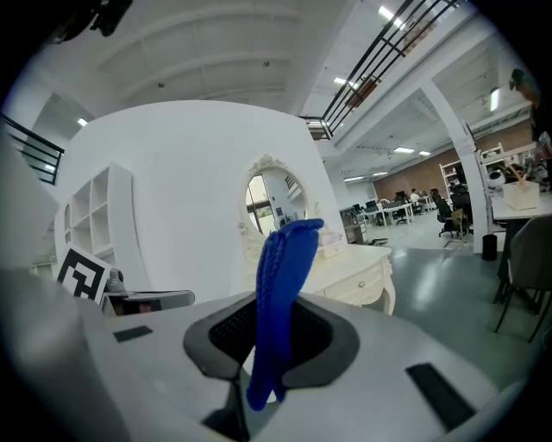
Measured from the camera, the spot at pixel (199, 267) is 78cm away.
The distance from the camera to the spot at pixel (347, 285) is 53cm.
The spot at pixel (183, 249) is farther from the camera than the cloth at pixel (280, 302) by 69cm.
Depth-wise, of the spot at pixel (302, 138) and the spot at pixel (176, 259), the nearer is the spot at pixel (176, 259).
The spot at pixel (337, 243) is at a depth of 84cm.
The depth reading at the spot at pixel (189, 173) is 81cm.
